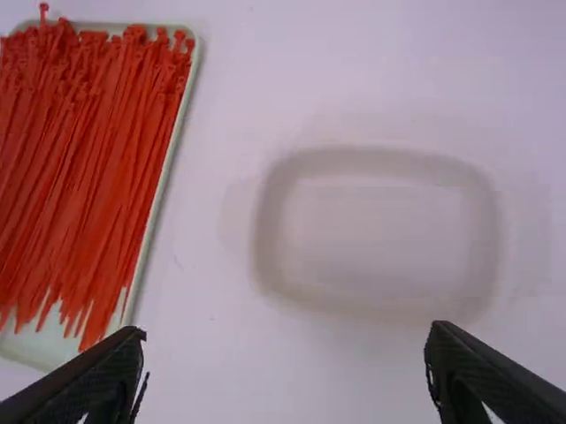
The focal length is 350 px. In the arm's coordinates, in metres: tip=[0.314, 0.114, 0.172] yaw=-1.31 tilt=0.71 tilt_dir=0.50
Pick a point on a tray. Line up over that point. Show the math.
Tray: pixel (44, 351)
Where the gripper would land: (337, 313)
Gap right in the picture ≈ -0.290 m
Gap up in the picture ≈ -0.035 m
Picture right, in the arm's axes = (cos(yaw), sin(yaw)) = (cos(-1.31), sin(-1.31)) = (0.258, -0.966)
Picture up, in the arm's axes = (-sin(yaw), cos(yaw)) = (0.966, 0.258)
Move = gap right · picture right + gap up · picture up = -0.290 · (0.258, -0.966) + (-0.035) · (0.966, 0.258) = (-0.109, 0.271) m
Target = tip + move = (0.314, 0.114) + (-0.109, 0.271) = (0.205, 0.385) m
Distance to move = √((-0.109)² + 0.271²) = 0.292 m
Lined up before the move (within 0.02 m)? 0.292 ≥ 0.02, so no
